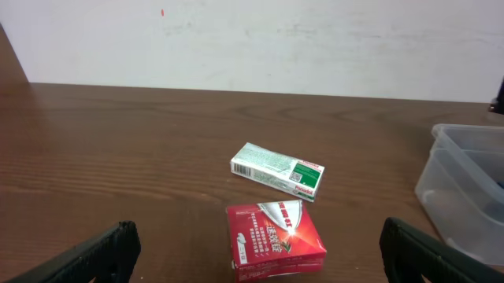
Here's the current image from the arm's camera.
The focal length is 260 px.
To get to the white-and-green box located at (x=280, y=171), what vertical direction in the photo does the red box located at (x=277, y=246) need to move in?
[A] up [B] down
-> A
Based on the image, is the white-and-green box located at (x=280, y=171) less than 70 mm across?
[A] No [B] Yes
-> B
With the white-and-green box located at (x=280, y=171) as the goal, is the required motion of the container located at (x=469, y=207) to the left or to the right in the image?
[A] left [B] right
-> A
